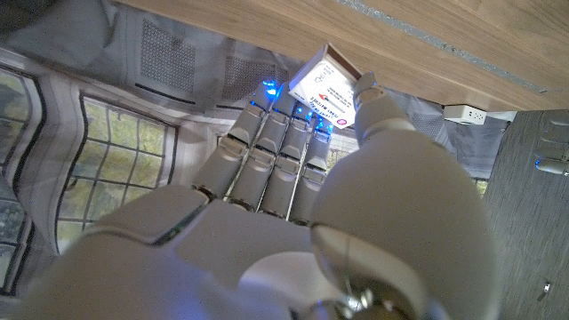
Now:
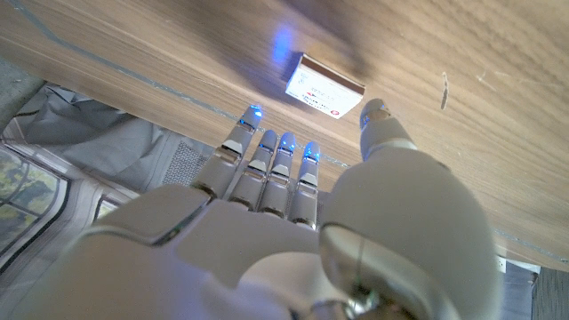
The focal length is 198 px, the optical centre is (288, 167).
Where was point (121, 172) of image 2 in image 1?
[89, 65]
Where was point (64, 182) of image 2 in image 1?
[30, 81]
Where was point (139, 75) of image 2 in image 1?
out of view
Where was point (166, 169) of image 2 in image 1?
[139, 57]
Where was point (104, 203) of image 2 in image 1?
[86, 99]
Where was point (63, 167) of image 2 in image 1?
[18, 62]
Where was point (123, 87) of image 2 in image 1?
out of view
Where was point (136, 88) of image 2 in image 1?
out of view
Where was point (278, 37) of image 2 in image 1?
out of view
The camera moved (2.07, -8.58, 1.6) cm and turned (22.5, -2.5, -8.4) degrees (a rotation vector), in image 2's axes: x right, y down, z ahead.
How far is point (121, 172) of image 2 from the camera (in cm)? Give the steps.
Same point in image 1: (89, 65)
Lens distortion: small, but non-square pixels can throw off triangulation
Depth ≈ 46.1 cm
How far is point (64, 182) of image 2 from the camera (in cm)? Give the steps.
Same point in image 1: (30, 81)
Lens distortion: small, but non-square pixels can throw off triangulation
Depth ≈ 40.9 cm
